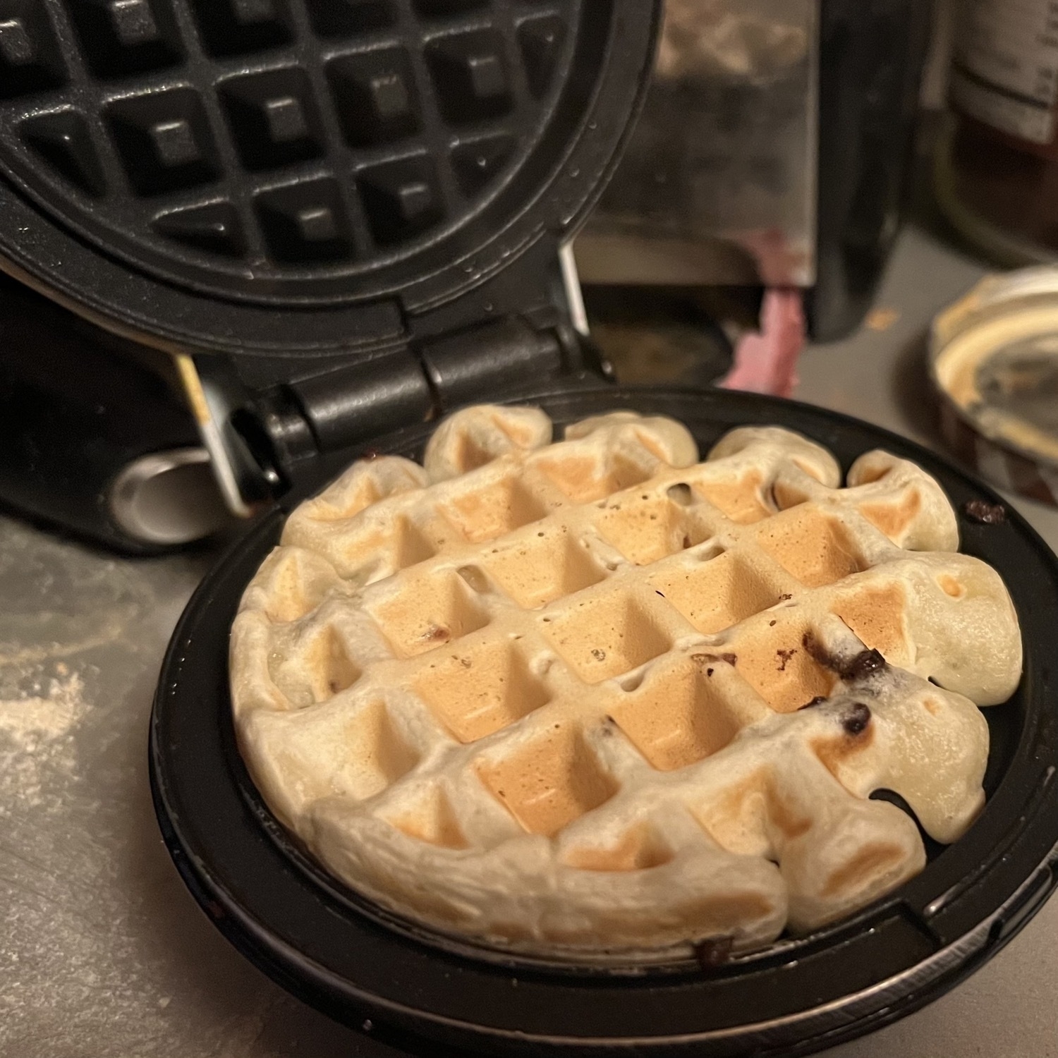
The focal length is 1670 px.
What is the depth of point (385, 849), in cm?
18.5
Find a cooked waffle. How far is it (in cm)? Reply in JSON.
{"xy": [622, 683], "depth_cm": 20.5}
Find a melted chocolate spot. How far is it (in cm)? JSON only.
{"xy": [846, 664], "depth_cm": 20.3}
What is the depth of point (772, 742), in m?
0.19
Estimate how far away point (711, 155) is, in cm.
29.2
